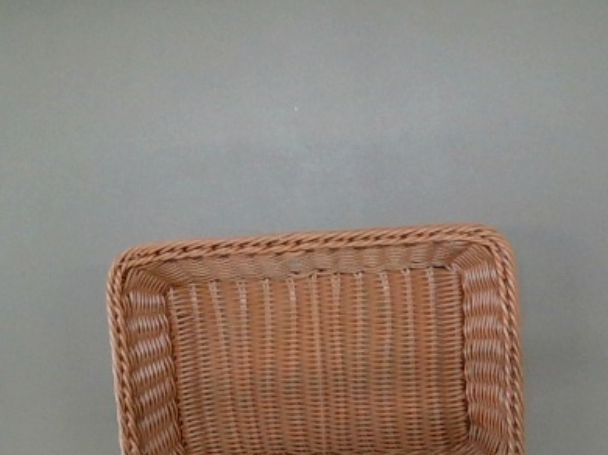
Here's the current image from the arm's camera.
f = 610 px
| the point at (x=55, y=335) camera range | 57 centimeters |
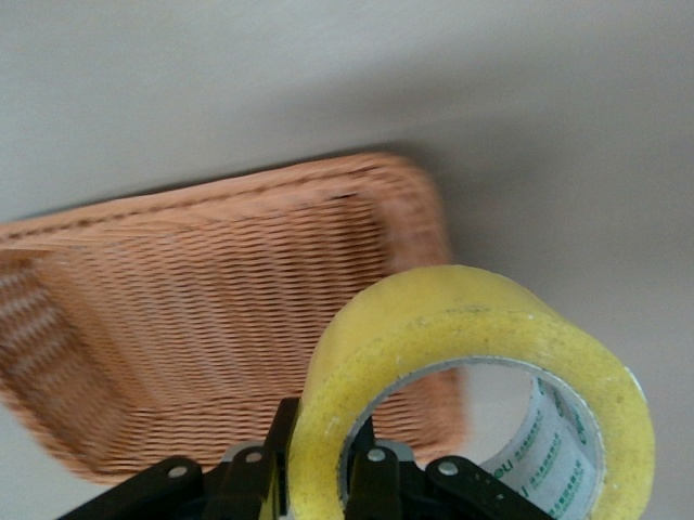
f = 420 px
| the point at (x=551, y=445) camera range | 15 centimeters |
